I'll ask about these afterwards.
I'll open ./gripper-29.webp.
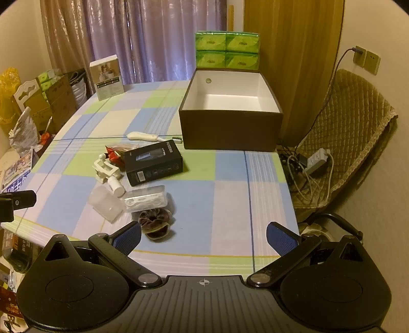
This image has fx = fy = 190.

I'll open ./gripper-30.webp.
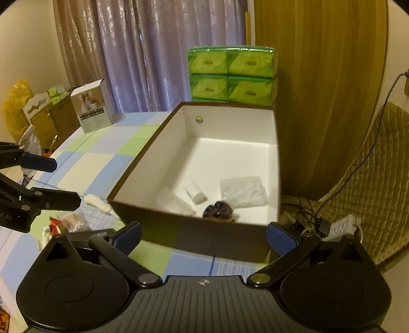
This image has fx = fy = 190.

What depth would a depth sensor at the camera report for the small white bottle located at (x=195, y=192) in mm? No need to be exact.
381 mm
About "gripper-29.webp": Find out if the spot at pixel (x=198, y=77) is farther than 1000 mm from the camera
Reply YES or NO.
NO
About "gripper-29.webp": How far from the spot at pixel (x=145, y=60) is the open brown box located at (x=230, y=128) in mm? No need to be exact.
1495 mm
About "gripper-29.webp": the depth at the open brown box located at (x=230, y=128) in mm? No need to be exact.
446 mm
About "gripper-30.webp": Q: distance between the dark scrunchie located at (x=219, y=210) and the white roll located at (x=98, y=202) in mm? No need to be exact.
284 mm
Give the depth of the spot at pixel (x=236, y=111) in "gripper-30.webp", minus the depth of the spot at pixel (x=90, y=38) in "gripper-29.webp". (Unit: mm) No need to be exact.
-724 mm
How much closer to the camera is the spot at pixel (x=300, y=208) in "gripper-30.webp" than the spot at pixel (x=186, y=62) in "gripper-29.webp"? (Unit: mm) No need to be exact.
766 mm
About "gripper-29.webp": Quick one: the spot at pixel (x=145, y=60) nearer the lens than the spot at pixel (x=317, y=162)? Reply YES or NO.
NO
